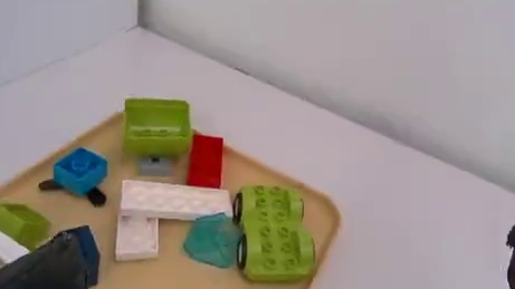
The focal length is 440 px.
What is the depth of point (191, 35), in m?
0.676
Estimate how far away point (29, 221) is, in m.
0.329
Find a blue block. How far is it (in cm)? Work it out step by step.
Location: (80, 171)
Endpoints: (69, 154), (93, 188)
Span in pixels = sqrt((93 - 69)^2 + (188 - 154)^2) = 42 px
Real span ≈ 3.8 cm
Distance = focal length * real span / span in pixels = 440 * 3.8 / 42 = 39.8 cm
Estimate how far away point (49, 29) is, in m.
0.523
